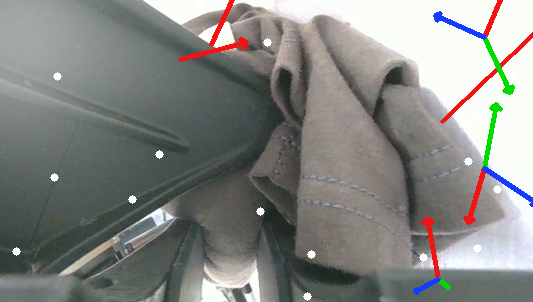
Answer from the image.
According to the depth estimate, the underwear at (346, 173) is 3 inches from the camera.
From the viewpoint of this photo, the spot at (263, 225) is 5 inches away.
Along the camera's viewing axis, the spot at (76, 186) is 3 inches out.
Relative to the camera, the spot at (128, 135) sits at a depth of 3 inches.
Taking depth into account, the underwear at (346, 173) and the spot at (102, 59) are 2 inches apart.
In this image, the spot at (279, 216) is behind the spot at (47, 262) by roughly 2 inches.
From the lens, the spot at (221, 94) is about 4 inches away.
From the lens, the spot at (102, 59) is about 3 inches away.
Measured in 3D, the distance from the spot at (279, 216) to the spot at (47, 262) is 3 inches.
